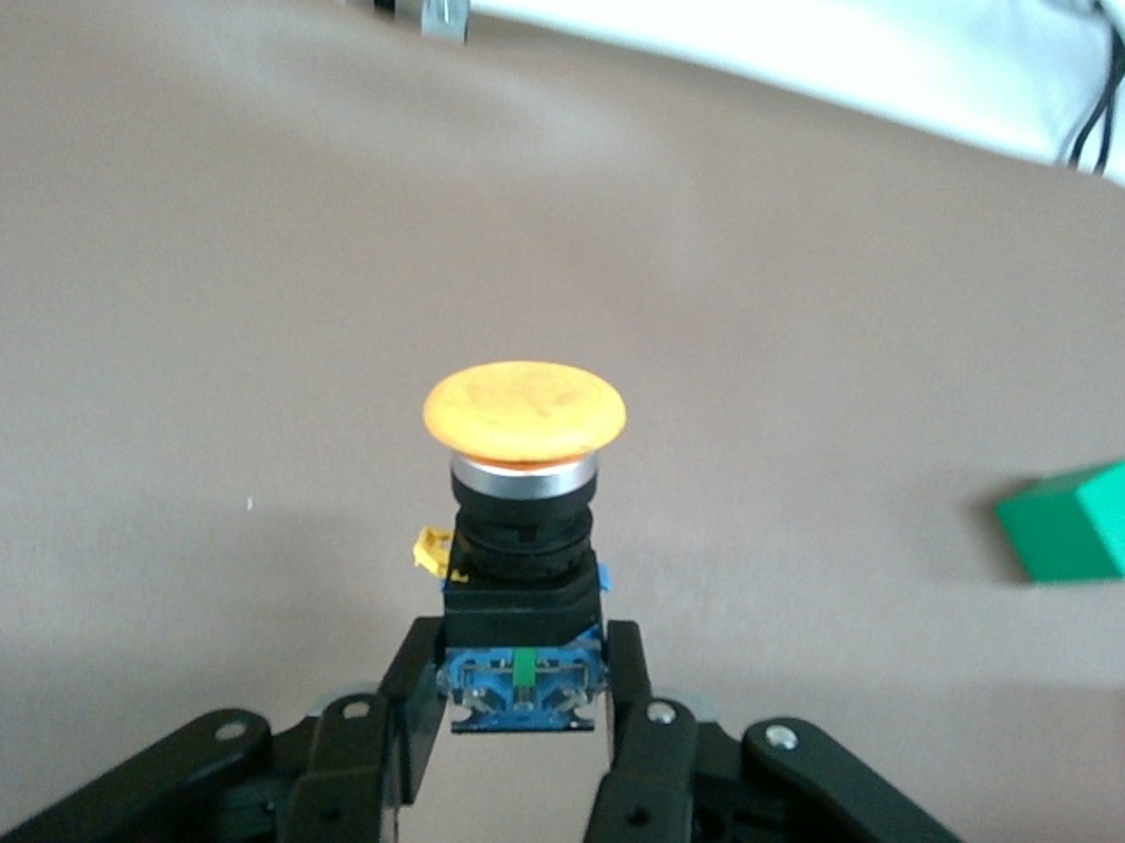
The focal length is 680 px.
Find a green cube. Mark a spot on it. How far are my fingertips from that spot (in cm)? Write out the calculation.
Where the fingertips would meet: at (525, 686), depth ≈ 16.4 cm
Green cube: at (1064, 525), depth ≈ 34.5 cm
Forward = object depth - fingertip depth = 34.5 - 16.4 = 18.1 cm
Right of the fingertips ≈ 26.4 cm
Down from the fingertips ≈ -1.3 cm
Straight-line distance = √(forward² + right² + down²) = √(18.1² + 26.4² + (-1.3)²) = 32.0 cm
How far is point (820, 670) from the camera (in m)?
0.324
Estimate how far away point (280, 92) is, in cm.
32.6
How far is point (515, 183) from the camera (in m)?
0.349
